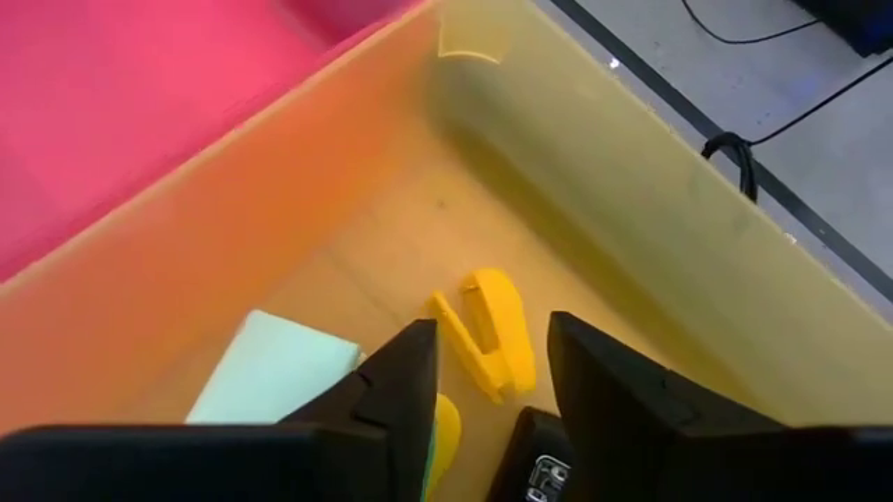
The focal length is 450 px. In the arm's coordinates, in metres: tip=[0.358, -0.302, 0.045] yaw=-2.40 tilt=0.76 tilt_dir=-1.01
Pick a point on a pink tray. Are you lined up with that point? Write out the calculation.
Pink tray: at (137, 75)
Spot straight below the gripper: (465, 351)
Gap right in the image ≈ -0.118 m
Gap up in the image ≈ 0.096 m
Image right, in the arm's axes = (cos(yaw), sin(yaw)) = (cos(-2.40), sin(-2.40)) = (-0.737, -0.675)
Image up, in the arm's axes = (-sin(yaw), cos(yaw)) = (0.675, -0.737)
Move = gap right × image right + gap up × image up = -0.118 × (-0.737, -0.675) + 0.096 × (0.675, -0.737) = (0.152, 0.009) m
New position = tip + move = (0.358, -0.302) + (0.152, 0.009) = (0.510, -0.293) m
Distance to move = √(0.152² + 0.009²) = 0.152 m
Lined up (within 0.02 m)? 0.152 ≥ 0.02, so no
